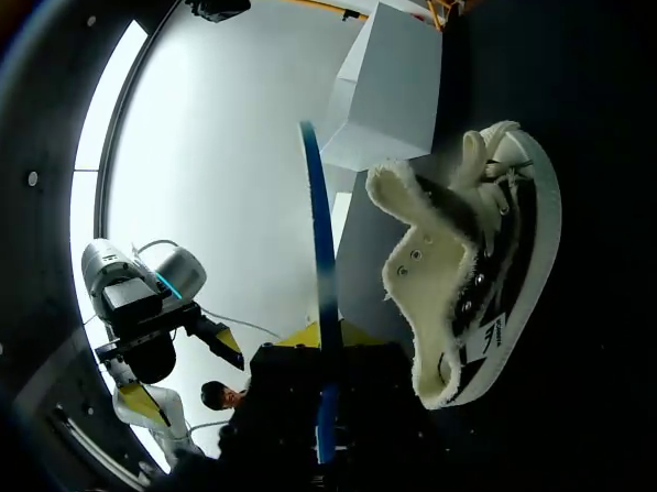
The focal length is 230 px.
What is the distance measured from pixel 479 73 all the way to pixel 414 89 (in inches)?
4.50

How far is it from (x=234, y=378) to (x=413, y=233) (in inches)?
80.01

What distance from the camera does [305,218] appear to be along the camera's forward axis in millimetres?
1552

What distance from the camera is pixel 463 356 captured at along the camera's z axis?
0.408ft

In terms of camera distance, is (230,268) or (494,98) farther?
(230,268)

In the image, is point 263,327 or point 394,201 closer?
point 394,201

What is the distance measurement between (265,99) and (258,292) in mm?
1369

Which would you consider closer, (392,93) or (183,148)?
(392,93)

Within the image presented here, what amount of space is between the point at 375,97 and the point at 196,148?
4.942ft

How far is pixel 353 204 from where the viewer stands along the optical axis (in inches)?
25.91

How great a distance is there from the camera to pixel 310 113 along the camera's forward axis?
1.364 meters

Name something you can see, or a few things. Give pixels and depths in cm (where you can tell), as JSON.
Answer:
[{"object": "shoe", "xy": [474, 285], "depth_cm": 11.3}, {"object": "insole", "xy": [322, 297]}]

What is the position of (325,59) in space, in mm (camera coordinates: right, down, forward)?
(-31, -1297, 1236)

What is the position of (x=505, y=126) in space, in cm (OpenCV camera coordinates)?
(13.9, -9.4, 12.4)

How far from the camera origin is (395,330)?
0.328m

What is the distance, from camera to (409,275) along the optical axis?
0.617 feet

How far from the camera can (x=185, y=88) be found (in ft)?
3.830

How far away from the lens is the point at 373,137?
318 mm
